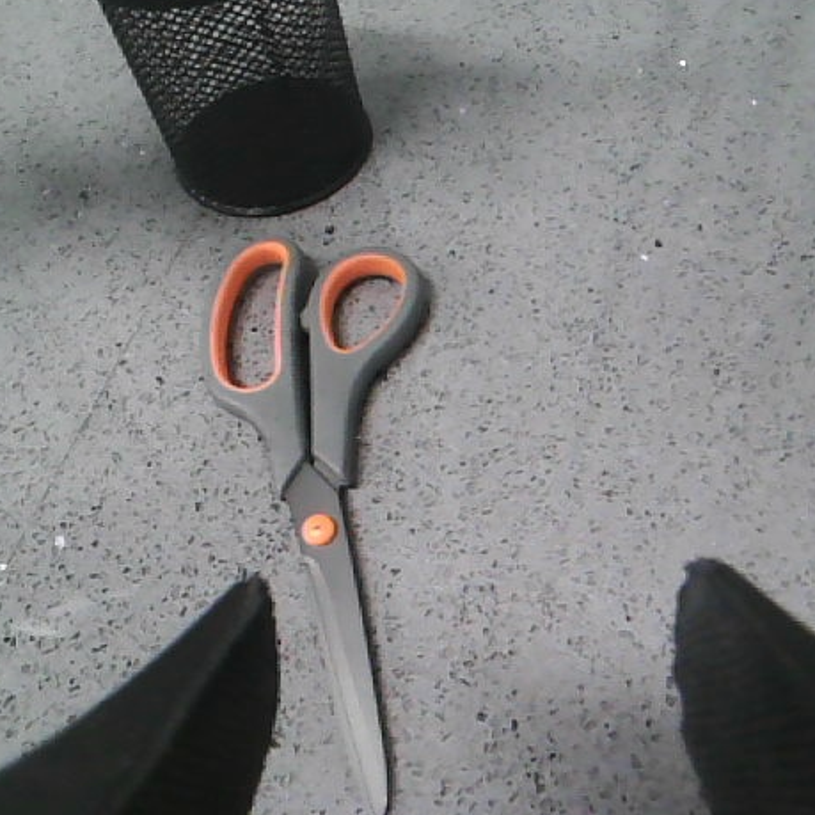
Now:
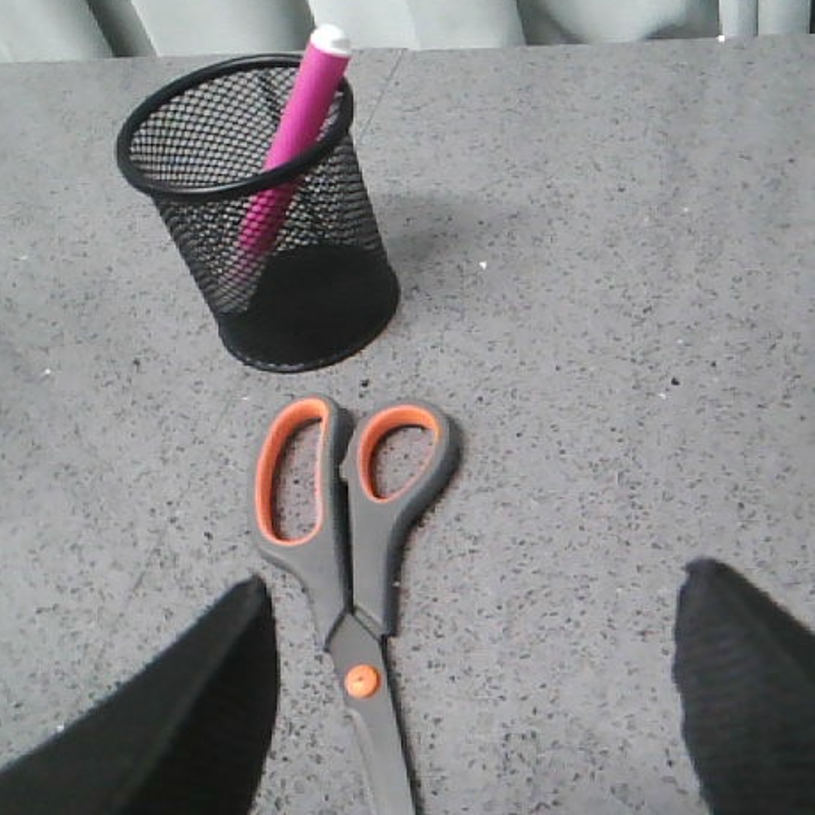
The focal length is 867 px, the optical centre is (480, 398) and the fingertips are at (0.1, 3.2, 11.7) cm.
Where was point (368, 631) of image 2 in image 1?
[326, 481]
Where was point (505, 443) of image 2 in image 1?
[476, 299]
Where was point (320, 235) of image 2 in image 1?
[286, 65]
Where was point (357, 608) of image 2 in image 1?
[316, 458]
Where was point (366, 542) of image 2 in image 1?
[327, 393]
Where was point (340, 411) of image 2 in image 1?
[302, 257]
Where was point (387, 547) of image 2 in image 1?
[349, 400]
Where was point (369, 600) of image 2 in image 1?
[329, 451]
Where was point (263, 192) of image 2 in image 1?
[223, 3]
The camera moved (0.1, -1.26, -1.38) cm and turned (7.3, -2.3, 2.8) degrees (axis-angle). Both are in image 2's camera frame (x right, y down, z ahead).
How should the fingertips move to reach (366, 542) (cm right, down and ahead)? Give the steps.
In image 1: (327, 393)
Lens distortion: small
With the camera's turn undone = (327, 393) rotated by (-7.3, 2.3, -2.8) degrees = (364, 510)
Shift in y = 510 - 542 = -32 px
Pixels from centre = 510 - 398 = 112 px
Depth = (focal length · move down - pixels from centre · move ahead) / shift = (867 · (-1.26) - 112 · (-1.38)) / (-32) = (-1092.42 - (-154.56)) / (-32) = -937.86 / (-32) = 29.3 cm
Right of the camera = (x - centre x) · depth / focal length = (366 - 480) · 29.3 / 867 = -3.9 cm
Down from the camera = (y - centre y) · depth / focal length = (542 - 398) · 29.3 / 867 = 4.9 cm
From the fingertips = (right, down, depth) - fingertips = (-3.9, 4.9, 29.3) - (0.1, 3.2, 11.7) = (-4.0, 1.7, 17.6) cm
Is that point where the fingertips would close? no
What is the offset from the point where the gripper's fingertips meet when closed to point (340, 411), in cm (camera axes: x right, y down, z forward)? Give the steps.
In image 1: (302, 257)
Lens distortion: small
With the camera's turn undone = (302, 257) rotated by (-7.3, 2.3, -2.8) degrees = (336, 377)
Shift in y = 377 - 411 = -34 px
Pixels from centre = 377 - 398 = -21 px
Depth = (focal length · move down - pixels from centre · move ahead) / shift = (867 · (-1.26) - (-21) · (-1.38)) / (-34) = (-1092.42 - 28.98) / (-34) = -1121.4 / (-34) = 33.0 cm
Right of the camera = (x - centre x) · depth / focal length = (340 - 480) · 33.0 / 867 = -5.3 cm
Down from the camera = (y - centre y) · depth / focal length = (411 - 398) · 33.0 / 867 = 0.5 cm
From the fingertips = (right, down, depth) - fingertips = (-5.3, 0.5, 33.0) - (0.1, 3.2, 11.7) = (-5.4, -2.7, 21.3) cm
Is that point where the fingertips would close? no
